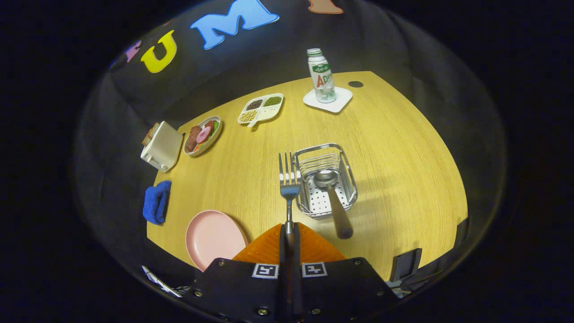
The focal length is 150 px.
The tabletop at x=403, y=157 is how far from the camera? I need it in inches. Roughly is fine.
about 9 in
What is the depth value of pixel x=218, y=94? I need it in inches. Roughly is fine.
about 23 in
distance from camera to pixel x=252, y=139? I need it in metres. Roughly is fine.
about 0.40 m
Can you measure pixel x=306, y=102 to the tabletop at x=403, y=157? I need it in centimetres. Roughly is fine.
about 32 cm
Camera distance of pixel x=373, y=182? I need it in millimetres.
about 226 mm
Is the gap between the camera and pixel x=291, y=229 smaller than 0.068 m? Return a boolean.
false
